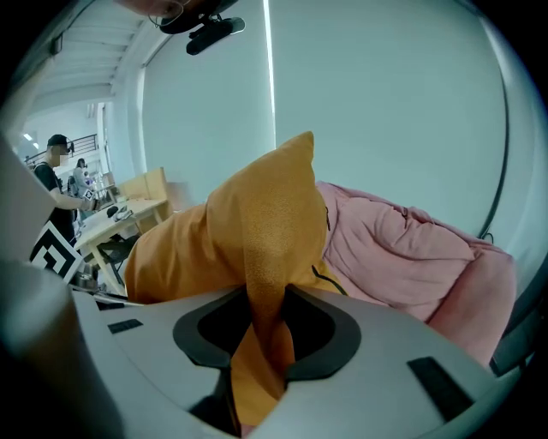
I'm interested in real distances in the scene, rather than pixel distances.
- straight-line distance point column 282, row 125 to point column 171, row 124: 106.4cm
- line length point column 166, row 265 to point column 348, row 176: 74.7cm
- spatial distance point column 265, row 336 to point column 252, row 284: 5.5cm
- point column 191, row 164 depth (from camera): 95.8cm
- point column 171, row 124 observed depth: 82.9cm
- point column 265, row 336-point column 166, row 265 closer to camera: point column 265, row 336
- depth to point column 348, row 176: 59.1cm
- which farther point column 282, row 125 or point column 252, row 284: point column 282, row 125
